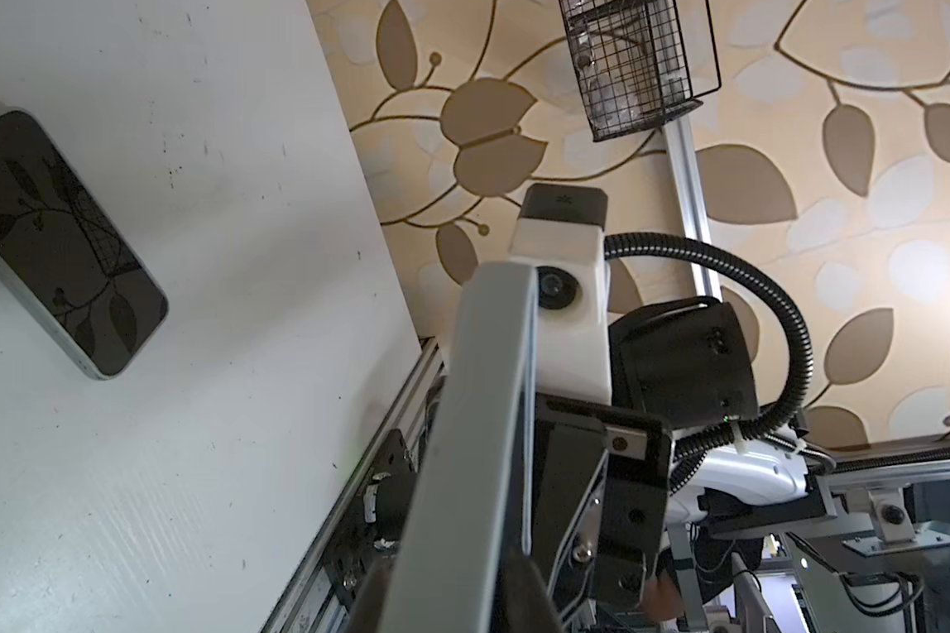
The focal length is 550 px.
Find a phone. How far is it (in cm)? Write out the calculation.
Pixel: (43, 242)
Opposite edges: (2, 281), (98, 203)
Apparent size = sqrt((98 - 2)^2 + (281 - 203)^2) = 124 px
Actual size ≈ 7.0 cm
Distance from the camera = focal length * actual size / apparent size = 550 * 7.0 / 124 = 31.0 cm
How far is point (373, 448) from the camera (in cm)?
62.5
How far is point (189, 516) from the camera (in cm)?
38.4
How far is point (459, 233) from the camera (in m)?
0.817
